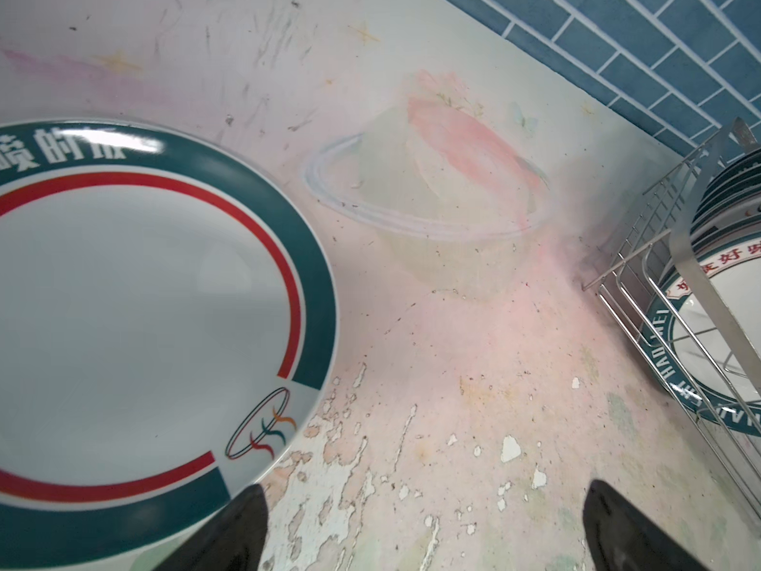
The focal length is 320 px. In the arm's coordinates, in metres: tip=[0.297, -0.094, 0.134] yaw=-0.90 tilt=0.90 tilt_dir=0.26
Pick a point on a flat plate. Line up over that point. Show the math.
Flat plate: at (124, 313)
Where the gripper would land: (327, 461)
Offset right in the image ≈ -0.114 m
Offset up in the image ≈ 0.074 m
Image right, in the arm's axes = (cos(yaw), sin(yaw)) = (cos(-0.90), sin(-0.90)) = (0.622, -0.783)
Image up, in the arm's axes = (-sin(yaw), cos(yaw)) = (0.783, 0.622)
Move = offset right · image right + offset up · image up = -0.114 · (0.622, -0.783) + 0.074 · (0.783, 0.622) = (-0.013, 0.135) m
New position = tip + move = (0.297, -0.094) + (-0.013, 0.135) = (0.284, 0.041) m
Length of the move = √((-0.013)² + 0.135²) = 0.136 m
Lined up before moving (within 0.02 m)? 0.136 ≥ 0.02, so no
